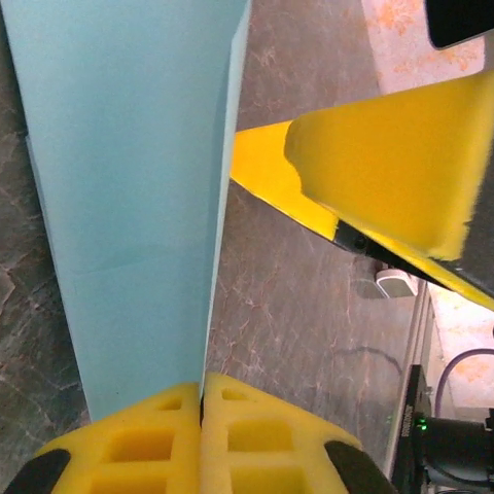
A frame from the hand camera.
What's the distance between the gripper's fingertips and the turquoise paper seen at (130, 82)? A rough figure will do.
9 centimeters
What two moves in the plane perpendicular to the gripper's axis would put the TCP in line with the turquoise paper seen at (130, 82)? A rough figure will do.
left by 2 centimeters, up by 6 centimeters
